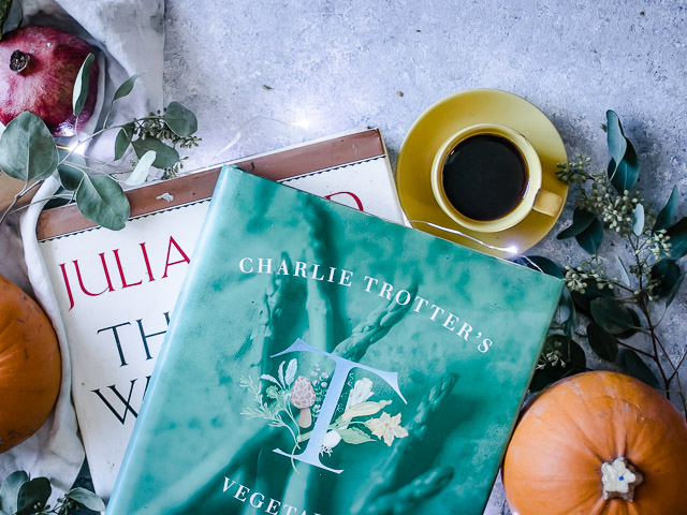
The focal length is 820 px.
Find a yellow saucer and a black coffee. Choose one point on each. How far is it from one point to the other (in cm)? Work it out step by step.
Yellow saucer: pixel (453, 123), depth ≈ 56.3 cm
Black coffee: pixel (484, 177), depth ≈ 55.8 cm
Gap in the image plane ≈ 4.2 cm
Depth gap = 56.3 − 55.8 = 0.5 cm
Straight-line distance = √(gap in the image plane² + depth gap²) = √(4.2² + 0.5²) = 4.2 cm
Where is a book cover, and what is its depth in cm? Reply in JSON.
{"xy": [157, 268], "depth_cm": 56.2}
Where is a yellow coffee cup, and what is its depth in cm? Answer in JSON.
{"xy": [490, 178], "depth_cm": 55.7}
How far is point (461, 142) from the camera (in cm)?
55.1
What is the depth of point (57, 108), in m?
0.542
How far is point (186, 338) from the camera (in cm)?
51.8
